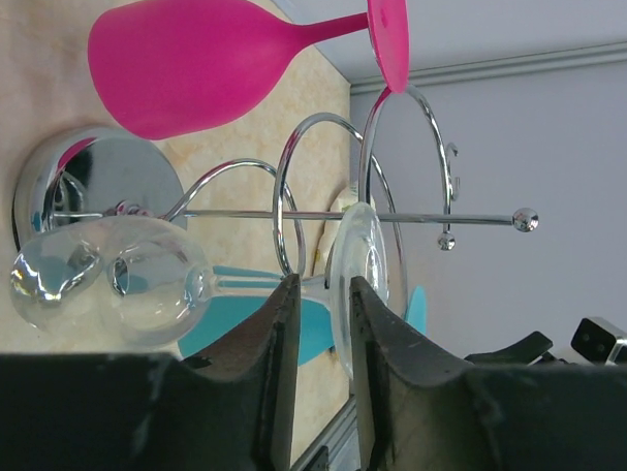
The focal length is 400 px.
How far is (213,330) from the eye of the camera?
0.30m

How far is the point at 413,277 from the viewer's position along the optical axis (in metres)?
0.90

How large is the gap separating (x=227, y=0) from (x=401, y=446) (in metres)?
0.26

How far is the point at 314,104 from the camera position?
2.315 ft

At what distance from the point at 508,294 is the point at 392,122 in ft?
1.48

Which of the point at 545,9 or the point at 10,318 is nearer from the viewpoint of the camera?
the point at 10,318

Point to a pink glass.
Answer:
(184, 56)

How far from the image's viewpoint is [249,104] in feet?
0.86

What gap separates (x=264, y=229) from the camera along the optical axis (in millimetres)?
554

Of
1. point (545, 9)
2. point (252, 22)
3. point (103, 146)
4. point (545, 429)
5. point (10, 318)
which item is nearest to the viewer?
point (545, 429)

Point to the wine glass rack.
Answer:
[92, 176]

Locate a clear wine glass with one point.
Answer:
[143,284]

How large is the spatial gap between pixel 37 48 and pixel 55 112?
0.137ft

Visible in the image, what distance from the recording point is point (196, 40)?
236mm

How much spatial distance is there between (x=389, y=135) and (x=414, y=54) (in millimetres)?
187

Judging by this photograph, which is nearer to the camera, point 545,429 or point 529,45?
point 545,429

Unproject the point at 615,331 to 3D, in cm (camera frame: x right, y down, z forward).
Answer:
(31.5, 10.0, 40.9)

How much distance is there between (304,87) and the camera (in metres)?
0.67

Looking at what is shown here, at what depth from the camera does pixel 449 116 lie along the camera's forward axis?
860 millimetres

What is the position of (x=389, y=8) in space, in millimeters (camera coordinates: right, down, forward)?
(39, -116, 203)
